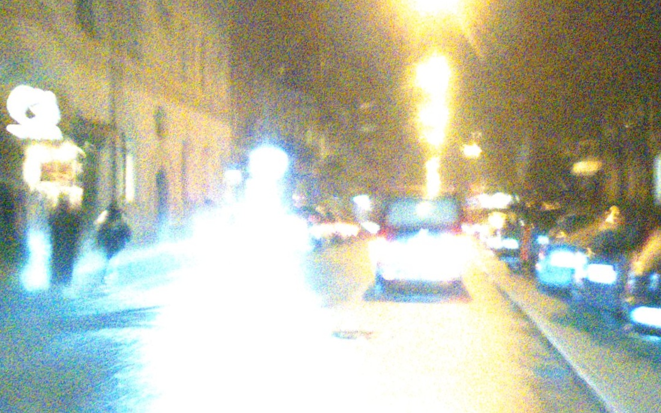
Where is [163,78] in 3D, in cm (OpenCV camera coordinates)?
(-503, -371, 3013)

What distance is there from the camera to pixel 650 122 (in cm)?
3284

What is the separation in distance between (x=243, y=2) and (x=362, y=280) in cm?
2626

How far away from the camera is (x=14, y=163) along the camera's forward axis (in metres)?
18.9

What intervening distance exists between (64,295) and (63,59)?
6.62m

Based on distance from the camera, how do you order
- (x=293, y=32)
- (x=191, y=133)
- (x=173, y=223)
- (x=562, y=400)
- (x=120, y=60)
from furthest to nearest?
1. (x=293, y=32)
2. (x=191, y=133)
3. (x=173, y=223)
4. (x=120, y=60)
5. (x=562, y=400)

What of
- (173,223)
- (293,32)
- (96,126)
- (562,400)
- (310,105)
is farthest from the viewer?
(310,105)

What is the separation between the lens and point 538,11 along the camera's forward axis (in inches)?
1403

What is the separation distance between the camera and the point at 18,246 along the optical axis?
18.8 m

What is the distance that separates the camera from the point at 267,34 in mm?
49839

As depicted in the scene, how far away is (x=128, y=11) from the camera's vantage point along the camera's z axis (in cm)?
2771

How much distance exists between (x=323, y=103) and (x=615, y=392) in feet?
188

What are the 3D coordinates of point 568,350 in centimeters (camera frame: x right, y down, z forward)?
(289, 167, 1152)

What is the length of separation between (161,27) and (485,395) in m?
23.7

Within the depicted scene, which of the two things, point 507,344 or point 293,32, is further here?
point 293,32

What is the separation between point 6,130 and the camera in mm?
18684

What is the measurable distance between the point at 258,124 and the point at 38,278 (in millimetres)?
23927

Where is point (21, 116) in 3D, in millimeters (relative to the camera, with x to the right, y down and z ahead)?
(-5689, -1593, 18732)

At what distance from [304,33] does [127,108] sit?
99.5 feet

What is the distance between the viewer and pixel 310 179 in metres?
62.0

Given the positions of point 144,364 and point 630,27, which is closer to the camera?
point 144,364

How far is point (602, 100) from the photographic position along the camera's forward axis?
33411 mm

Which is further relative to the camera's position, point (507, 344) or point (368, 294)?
point (368, 294)
